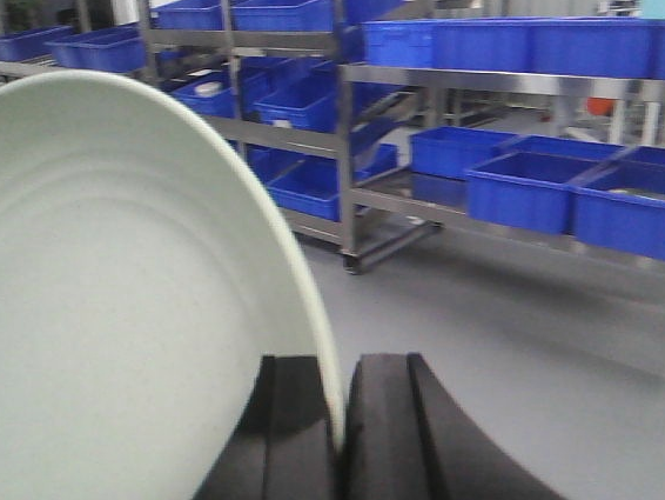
[INFO] measured depth of the surface at (276,115): 8.1 feet
[INFO] point-to-point distance the surface at (488,402)–the pale mint-green plate @ (121,315): 5.5 feet
[INFO] the pale mint-green plate @ (121,315) depth (from camera): 0.6 feet
[INFO] distance camera to the surface at (262,88): 9.1 feet
[INFO] more remote of the surface at (381,4) and the surface at (302,282): The surface at (381,4)
[INFO] distance between the surface at (38,394) and the surface at (276,115): 7.8 feet
[INFO] 3D distance between the surface at (384,172) and the surface at (381,4): 2.2 feet
[INFO] farther one between the surface at (38,394) and the surface at (488,402): The surface at (488,402)
